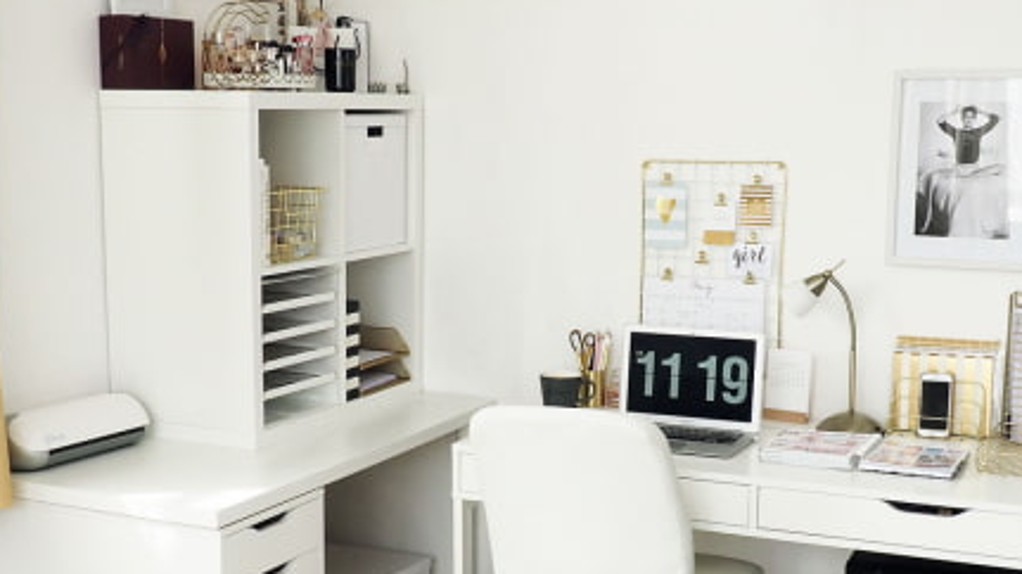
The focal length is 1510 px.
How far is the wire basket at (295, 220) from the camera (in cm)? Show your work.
Opposite edges: (295, 185), (295, 261)
Actual size ~ 16.9 cm
Size in pixels = 261 - 185 = 76 px
Depth = focal length * actual size / size in pixels = 1510 * 16.9 / 76 = 335.8 cm
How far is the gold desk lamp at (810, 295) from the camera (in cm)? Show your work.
Opposite edges: (818, 270), (856, 433)
Actual size ~ 37.3 cm
Size in pixels = sqrt((856 - 818)**2 + (433 - 270)**2) = 167 px
Depth = focal length * actual size / size in pixels = 1510 * 37.3 / 167 = 337.3 cm
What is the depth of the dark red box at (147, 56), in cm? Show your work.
Opposite edges: (98, 52), (196, 52)
Actual size ~ 20.8 cm
Size in pixels = 196 - 98 = 98 px
Depth = focal length * actual size / size in pixels = 1510 * 20.8 / 98 = 320.5 cm
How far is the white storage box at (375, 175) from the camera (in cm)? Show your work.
Opposite edges: (375, 114), (375, 251)
Actual size ~ 32.6 cm
Size in pixels = 251 - 114 = 137 px
Depth = focal length * actual size / size in pixels = 1510 * 32.6 / 137 = 359.3 cm
